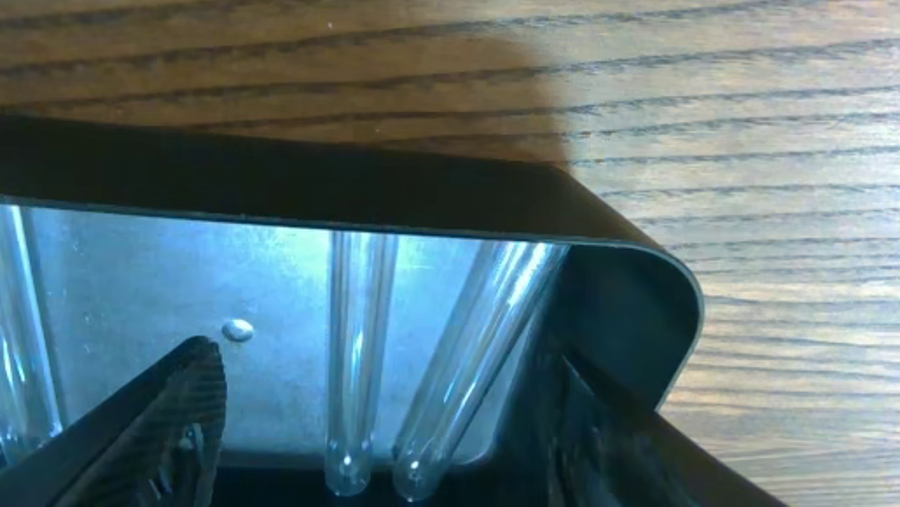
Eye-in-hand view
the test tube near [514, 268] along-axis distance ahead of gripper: 4.3 centimeters
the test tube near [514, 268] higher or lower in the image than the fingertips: higher
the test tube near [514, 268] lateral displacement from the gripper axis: 3.2 centimeters to the right
